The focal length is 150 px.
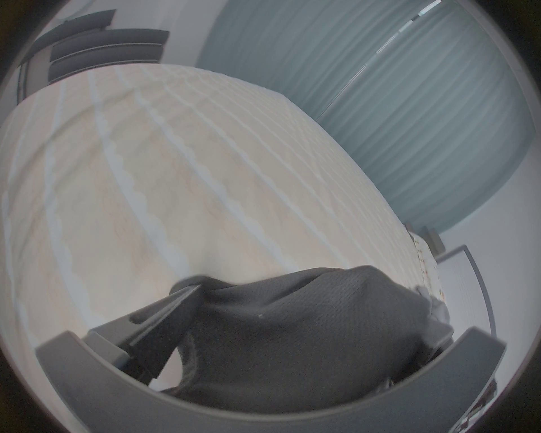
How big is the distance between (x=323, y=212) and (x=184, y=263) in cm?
21.1

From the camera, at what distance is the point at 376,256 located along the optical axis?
28.4 centimetres

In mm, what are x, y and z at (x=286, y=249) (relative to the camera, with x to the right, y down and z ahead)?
(18, 36, 154)

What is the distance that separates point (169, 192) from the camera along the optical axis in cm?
11.5

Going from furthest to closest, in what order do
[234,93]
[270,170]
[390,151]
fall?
[390,151]
[234,93]
[270,170]

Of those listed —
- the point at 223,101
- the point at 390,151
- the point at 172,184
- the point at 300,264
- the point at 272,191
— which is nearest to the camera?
the point at 172,184

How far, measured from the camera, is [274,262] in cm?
13.8

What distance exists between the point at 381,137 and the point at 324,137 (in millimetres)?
694

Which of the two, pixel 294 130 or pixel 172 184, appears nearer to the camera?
pixel 172 184

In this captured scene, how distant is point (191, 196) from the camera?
0.125 meters

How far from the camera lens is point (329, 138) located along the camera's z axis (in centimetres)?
77.7

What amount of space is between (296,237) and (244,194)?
0.260 feet

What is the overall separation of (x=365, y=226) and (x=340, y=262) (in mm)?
195

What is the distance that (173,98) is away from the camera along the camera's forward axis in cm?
18.6

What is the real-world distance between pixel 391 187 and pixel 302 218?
4.527ft

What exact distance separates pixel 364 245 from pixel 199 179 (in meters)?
0.315

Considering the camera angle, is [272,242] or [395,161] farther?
[395,161]

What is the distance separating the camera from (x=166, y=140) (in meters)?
0.139

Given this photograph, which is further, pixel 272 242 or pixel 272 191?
pixel 272 191

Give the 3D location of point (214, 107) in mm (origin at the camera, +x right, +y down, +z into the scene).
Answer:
(-110, -215, 239)

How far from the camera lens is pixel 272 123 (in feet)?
1.142

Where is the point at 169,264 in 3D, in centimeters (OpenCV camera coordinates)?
(-7.2, 3.5, 8.9)

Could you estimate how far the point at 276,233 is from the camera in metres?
0.158
